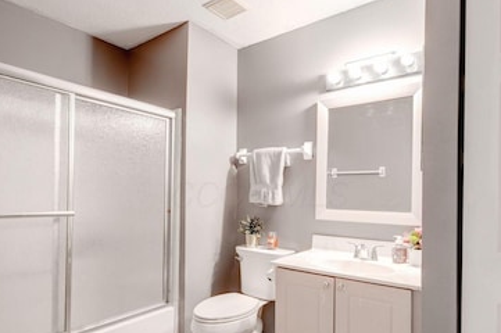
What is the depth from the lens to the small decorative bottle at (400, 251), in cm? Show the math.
Edge pixels: (400, 235), (400, 264)
Real size across the view ≈ 15.7 cm
Apparent size = 264 − 235 = 29 px
Focal length ≈ 320 px
Distance from the camera = focal length × real size ÷ apparent size = 320 × 15.7 ÷ 29 = 173.2 cm
